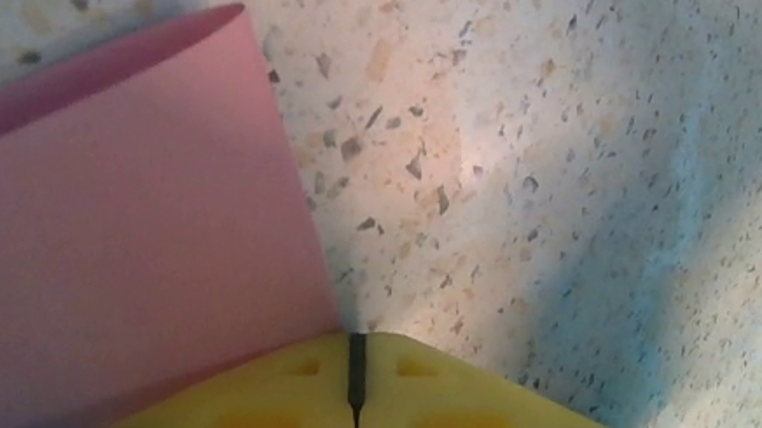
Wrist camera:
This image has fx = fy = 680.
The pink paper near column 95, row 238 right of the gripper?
no
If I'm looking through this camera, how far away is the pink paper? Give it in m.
0.07m
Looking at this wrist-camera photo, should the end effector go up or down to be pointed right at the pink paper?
up
